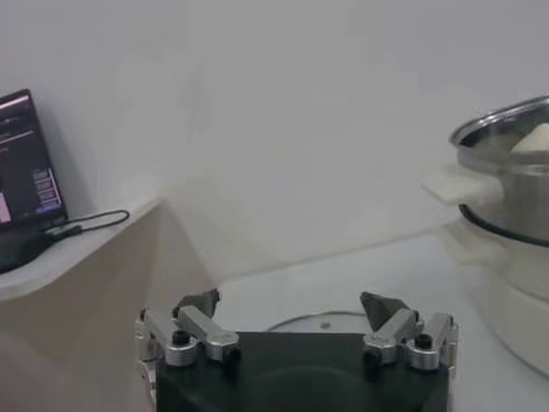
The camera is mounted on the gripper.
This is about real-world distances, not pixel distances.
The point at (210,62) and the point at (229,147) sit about 15.1 cm from each other.
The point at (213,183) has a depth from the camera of 70.6 cm.
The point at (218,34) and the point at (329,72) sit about 20.2 cm from each other.
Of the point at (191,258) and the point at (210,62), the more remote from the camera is the point at (191,258).
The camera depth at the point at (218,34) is 63.4 cm.
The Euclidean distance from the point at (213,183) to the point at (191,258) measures 16.6 cm.
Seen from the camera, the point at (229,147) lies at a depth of 68.4 cm.
